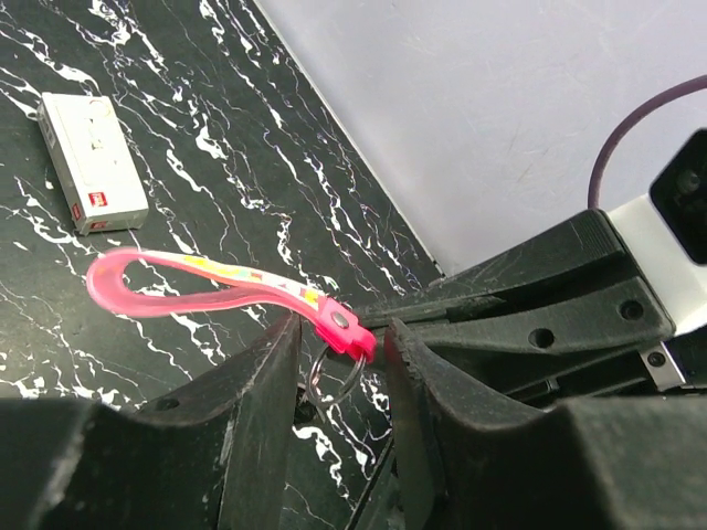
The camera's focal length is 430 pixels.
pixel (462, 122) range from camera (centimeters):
62.7
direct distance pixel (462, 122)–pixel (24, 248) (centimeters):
54.8
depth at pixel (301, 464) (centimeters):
44.7
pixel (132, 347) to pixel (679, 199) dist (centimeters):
38.6
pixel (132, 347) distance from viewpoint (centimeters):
37.0
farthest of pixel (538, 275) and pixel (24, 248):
pixel (24, 248)
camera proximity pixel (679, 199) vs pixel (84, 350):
pixel (679, 199)
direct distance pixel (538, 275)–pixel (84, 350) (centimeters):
34.0
